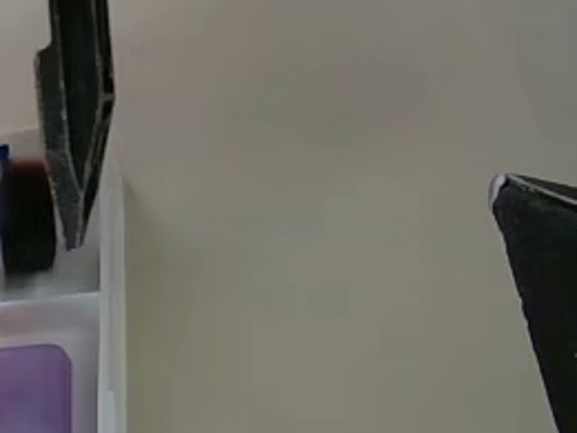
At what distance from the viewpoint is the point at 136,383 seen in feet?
0.754

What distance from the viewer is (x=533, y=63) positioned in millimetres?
285

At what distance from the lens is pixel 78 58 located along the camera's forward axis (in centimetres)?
19.8

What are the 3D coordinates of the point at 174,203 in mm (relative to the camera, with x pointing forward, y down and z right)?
(258, -4, -34)

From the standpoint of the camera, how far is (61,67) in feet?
0.649

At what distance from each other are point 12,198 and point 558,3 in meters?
0.186

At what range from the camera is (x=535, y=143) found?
26.7 centimetres

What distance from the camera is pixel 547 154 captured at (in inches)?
10.44

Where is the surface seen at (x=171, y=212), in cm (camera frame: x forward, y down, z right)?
(25.6, -0.1, -3.4)

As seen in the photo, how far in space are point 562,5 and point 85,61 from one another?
17.1 cm

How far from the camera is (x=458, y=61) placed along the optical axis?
0.287 metres

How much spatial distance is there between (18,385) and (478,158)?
143 mm

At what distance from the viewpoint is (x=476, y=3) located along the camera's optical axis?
0.991ft

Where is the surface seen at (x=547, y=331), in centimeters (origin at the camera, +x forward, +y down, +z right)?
(9.9, 1.2, 2.7)

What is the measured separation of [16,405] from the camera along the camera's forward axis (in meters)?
0.215
